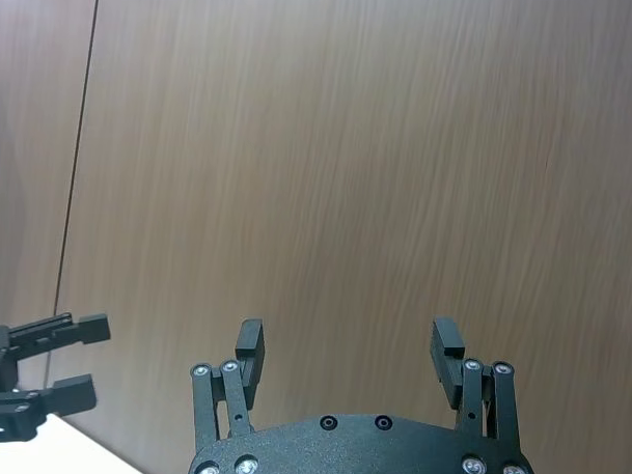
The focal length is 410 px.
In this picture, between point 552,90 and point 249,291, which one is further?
point 249,291

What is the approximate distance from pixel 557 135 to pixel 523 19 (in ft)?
0.33

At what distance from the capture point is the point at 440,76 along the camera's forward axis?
361 millimetres

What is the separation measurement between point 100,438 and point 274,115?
1.693ft

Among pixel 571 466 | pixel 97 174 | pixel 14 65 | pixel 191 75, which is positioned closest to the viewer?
pixel 571 466

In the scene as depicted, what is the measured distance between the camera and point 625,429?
0.29 m

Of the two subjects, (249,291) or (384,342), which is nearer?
(384,342)

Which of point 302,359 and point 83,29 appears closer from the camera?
point 302,359

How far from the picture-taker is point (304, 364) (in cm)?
42.5

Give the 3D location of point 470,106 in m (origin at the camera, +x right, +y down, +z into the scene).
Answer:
(0.133, -0.113, 0.349)

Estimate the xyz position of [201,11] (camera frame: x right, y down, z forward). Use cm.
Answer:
(-13.7, -27.1, 49.0)

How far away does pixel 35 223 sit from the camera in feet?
2.13

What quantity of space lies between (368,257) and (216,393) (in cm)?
26.6

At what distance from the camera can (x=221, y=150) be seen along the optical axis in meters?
0.47

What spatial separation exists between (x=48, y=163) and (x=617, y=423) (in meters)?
0.77

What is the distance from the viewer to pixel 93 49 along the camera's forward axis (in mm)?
582

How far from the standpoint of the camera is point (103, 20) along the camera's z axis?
0.57 meters

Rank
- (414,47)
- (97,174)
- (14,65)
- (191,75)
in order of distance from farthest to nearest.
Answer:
(14,65) > (97,174) > (191,75) > (414,47)

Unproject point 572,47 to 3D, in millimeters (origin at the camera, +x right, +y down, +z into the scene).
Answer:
(200, -148, 313)

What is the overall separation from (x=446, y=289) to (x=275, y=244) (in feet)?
0.60

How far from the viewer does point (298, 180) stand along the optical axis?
42.9cm

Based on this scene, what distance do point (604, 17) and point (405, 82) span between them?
0.510ft

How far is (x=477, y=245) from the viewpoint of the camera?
0.34m
